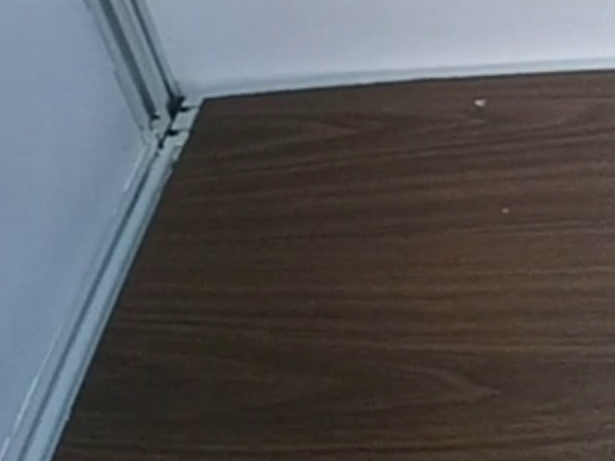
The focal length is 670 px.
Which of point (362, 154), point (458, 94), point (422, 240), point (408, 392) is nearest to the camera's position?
point (408, 392)

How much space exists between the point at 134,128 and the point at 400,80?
0.652 ft

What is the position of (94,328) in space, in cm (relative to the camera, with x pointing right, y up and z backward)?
(-11.5, -5.4, -35.2)

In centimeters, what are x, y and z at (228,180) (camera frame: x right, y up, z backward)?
(-4.9, 3.1, -41.8)

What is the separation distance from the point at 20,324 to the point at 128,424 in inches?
3.76

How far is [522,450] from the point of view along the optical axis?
0.849 ft

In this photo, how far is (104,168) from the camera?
0.450 metres

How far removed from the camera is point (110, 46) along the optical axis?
0.459 metres

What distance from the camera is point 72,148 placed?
0.416m

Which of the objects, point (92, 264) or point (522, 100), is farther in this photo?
point (522, 100)

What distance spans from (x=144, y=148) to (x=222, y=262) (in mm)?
149

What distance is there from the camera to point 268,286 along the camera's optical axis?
350 millimetres

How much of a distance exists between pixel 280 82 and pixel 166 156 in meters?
0.109

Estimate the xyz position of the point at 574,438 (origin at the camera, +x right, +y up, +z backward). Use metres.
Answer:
(0.111, -0.087, -0.257)

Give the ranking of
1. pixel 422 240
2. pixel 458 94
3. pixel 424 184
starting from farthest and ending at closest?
pixel 458 94, pixel 424 184, pixel 422 240

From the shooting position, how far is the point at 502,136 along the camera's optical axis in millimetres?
397

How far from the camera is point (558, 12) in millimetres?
427

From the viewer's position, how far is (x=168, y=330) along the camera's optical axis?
34.1 cm

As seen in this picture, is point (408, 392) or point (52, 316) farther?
point (52, 316)

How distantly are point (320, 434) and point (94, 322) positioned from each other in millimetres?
146

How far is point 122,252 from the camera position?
39.2cm

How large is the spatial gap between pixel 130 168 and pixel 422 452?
0.290 meters
